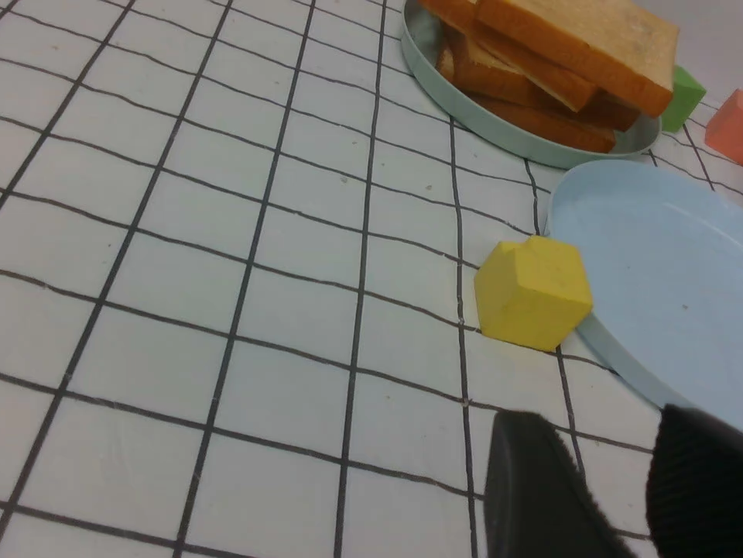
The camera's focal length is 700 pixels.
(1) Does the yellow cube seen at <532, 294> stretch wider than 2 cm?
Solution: Yes.
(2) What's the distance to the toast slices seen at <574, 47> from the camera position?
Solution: Around 37.7 cm.
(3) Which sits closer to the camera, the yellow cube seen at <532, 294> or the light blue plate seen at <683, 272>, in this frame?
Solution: The yellow cube.
